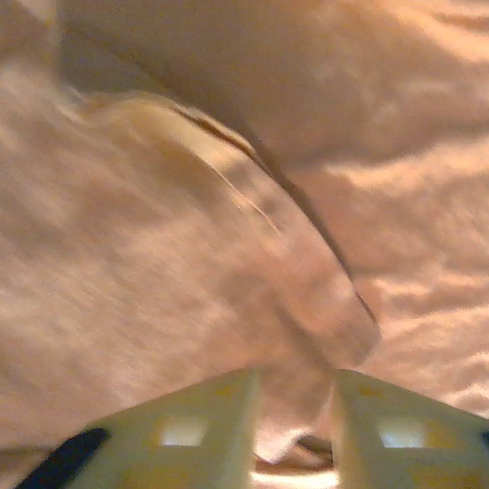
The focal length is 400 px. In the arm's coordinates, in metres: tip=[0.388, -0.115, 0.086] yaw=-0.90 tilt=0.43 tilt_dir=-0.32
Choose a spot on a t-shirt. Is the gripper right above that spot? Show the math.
T-shirt: at (167, 255)
Going straight down, the gripper lands at: (229, 288)
Gap right in the picture ~ -0.023 m
Gap up in the picture ~ 0.016 m
Picture right, in the arm's axes = (cos(yaw), sin(yaw)) = (cos(-0.90), sin(-0.90)) = (0.622, -0.783)
Picture up, in the arm's axes = (-sin(yaw), cos(yaw)) = (0.783, 0.622)
Move = gap right * picture right + gap up * picture up = -0.023 * (0.622, -0.783) + 0.016 * (0.783, 0.622) = (-0.002, 0.028) m
New position = tip + move = (0.388, -0.115) + (-0.002, 0.028) = (0.386, -0.087) m
Length of the move = sqrt((-0.002)**2 + 0.028**2) = 0.028 m
Lined up (within 0.02 m)? 0.028 >= 0.02, so no
